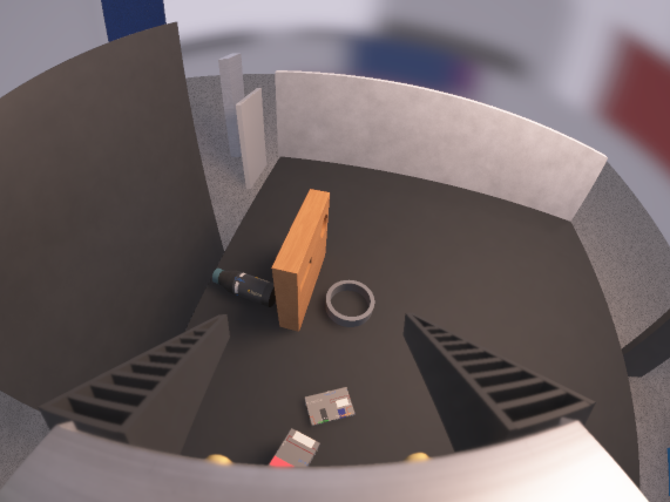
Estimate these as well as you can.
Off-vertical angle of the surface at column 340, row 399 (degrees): 90
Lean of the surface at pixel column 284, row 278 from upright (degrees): 0
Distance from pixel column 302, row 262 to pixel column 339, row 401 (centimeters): 23
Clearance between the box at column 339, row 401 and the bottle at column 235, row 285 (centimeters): 18
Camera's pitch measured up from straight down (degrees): 44
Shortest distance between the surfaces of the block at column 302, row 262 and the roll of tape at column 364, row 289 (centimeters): 3
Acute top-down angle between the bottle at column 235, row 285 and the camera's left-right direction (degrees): 19
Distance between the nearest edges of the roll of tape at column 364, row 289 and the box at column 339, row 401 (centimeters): 12
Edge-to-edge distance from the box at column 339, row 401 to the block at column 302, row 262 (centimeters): 12
